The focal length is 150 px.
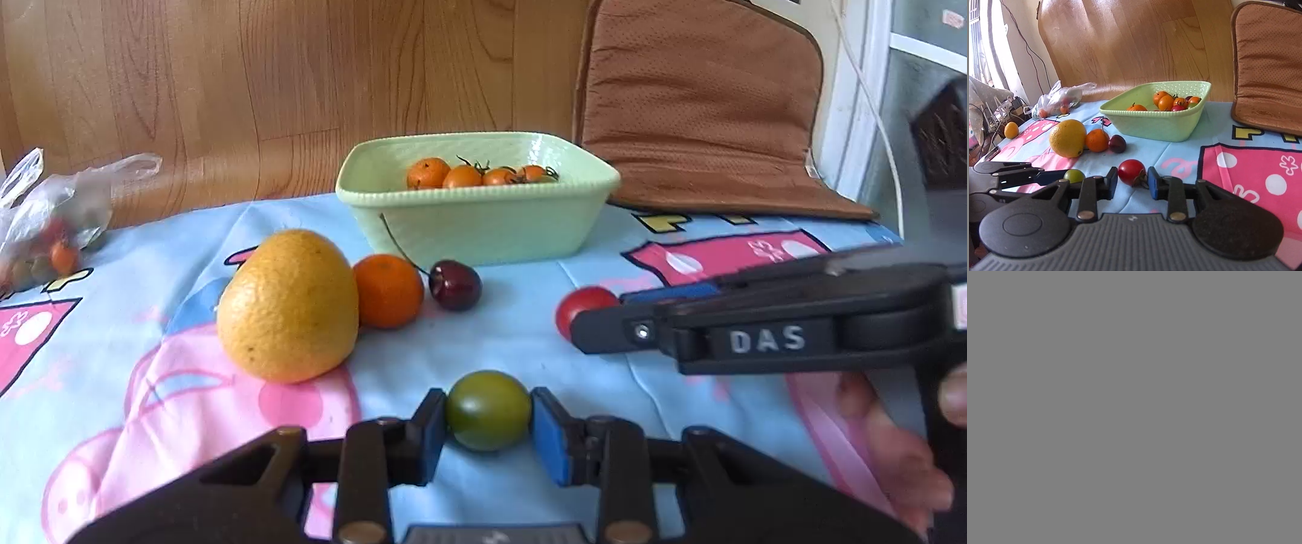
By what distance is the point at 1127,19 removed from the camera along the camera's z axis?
0.33m

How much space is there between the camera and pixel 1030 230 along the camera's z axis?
1.59 inches

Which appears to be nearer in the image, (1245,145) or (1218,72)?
(1245,145)

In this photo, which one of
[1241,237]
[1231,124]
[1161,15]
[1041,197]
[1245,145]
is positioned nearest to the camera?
[1241,237]

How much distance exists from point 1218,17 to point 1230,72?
0.436 ft

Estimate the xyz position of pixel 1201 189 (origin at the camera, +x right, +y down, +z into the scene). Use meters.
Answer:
(0.038, 0.030, 0.075)

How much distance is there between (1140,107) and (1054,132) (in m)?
0.15

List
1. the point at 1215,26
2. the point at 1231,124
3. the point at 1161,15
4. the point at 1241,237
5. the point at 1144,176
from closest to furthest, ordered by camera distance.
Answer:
the point at 1241,237
the point at 1144,176
the point at 1231,124
the point at 1215,26
the point at 1161,15

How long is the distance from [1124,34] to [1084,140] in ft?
1.06

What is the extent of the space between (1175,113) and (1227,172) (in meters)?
0.09

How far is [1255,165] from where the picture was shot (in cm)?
13.3

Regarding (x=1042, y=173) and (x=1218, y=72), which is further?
(x=1218, y=72)

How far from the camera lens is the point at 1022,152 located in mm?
330

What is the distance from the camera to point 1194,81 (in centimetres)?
29.4

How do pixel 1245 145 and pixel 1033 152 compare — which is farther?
pixel 1033 152

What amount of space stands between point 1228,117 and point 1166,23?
10.06 inches

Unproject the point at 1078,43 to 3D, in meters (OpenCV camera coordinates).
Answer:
(-0.201, -0.341, 0.491)

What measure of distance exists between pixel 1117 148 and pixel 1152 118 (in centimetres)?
6.7

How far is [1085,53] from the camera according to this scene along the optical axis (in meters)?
0.50

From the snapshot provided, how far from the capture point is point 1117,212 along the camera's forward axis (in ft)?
0.46

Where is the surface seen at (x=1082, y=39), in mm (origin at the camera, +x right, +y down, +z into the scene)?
(-179, -340, 469)

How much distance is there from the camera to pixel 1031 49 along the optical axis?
0.64 meters

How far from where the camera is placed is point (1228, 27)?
0.23 m
